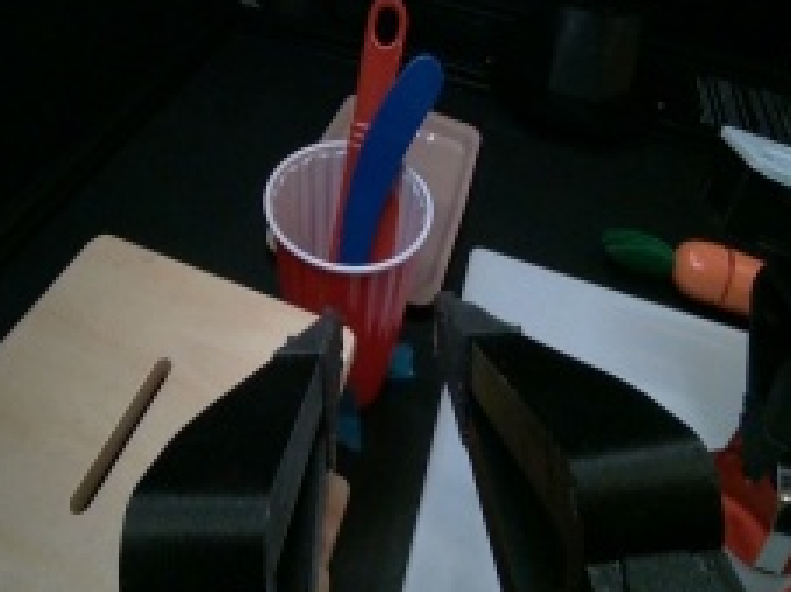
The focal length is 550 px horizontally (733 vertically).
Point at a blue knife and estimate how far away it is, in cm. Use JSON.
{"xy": [379, 155], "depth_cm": 33.7}
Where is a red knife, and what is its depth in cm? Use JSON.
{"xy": [379, 50], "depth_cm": 34.1}
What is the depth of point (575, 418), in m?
0.08
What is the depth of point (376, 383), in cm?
35.3
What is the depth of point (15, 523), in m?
0.20
